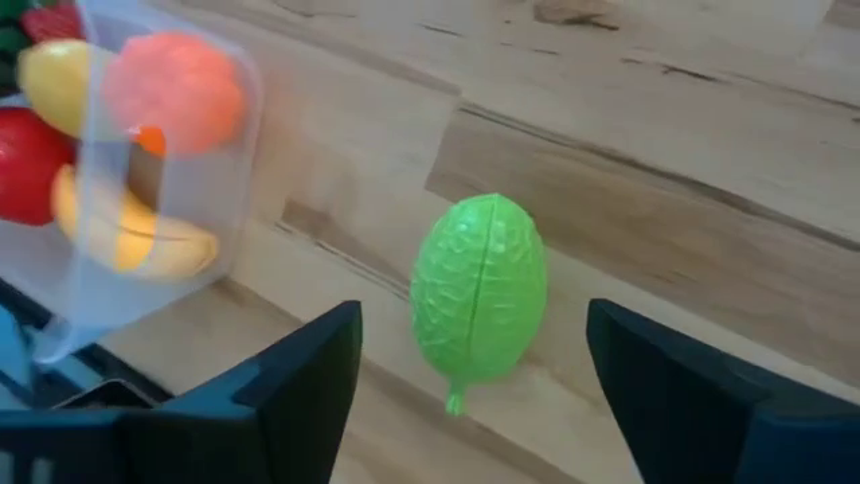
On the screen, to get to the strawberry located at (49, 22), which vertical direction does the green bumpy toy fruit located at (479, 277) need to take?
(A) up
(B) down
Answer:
A
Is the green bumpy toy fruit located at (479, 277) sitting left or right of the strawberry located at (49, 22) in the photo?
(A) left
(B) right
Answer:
B
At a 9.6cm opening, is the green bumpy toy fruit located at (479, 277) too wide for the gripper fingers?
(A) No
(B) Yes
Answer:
A
